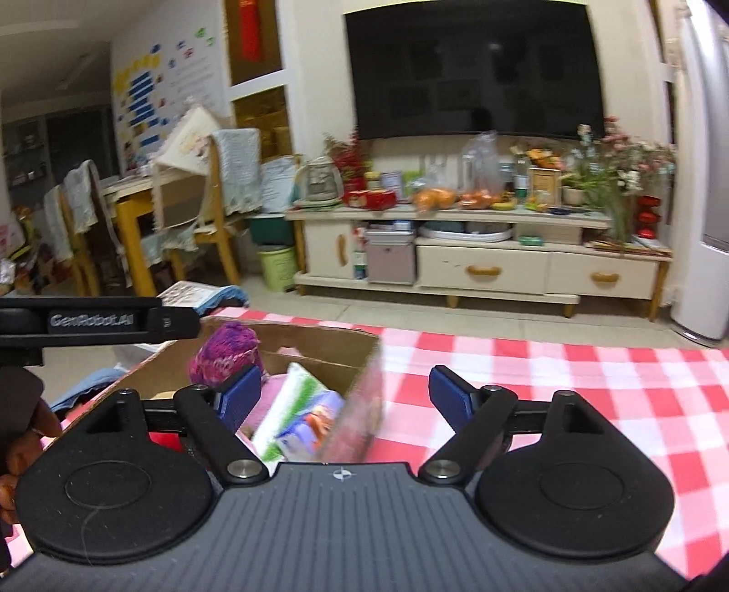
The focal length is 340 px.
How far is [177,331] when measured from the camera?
15.4 cm

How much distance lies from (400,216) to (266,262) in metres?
0.747

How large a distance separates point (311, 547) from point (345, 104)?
1.707 metres

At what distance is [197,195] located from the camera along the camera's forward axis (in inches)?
59.86

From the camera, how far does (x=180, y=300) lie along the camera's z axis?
671mm

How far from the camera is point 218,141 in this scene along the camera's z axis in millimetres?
1322

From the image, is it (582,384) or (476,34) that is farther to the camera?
(476,34)

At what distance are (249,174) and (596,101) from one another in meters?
1.666

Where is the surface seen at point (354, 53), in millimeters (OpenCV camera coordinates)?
(41, -1089, 1301)

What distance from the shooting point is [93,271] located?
1.630 metres

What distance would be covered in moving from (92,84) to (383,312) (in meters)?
4.121

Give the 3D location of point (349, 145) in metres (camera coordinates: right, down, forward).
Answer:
(0.018, -0.678, 1.530)

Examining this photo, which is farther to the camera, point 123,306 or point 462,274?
point 462,274

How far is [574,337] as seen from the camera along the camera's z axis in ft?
3.413

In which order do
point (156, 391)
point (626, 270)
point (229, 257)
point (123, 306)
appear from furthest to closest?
point (229, 257), point (626, 270), point (156, 391), point (123, 306)

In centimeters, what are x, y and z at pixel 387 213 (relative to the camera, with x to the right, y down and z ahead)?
(16.7, -29.1, 130.5)

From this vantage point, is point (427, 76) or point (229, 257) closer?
point (427, 76)

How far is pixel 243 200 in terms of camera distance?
5.107 ft

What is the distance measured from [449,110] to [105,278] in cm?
205.3

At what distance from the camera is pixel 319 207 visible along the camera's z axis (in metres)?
1.483

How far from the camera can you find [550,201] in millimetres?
1111

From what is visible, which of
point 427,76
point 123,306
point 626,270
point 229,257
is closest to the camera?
point 123,306

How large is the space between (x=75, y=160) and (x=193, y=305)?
151.19 inches
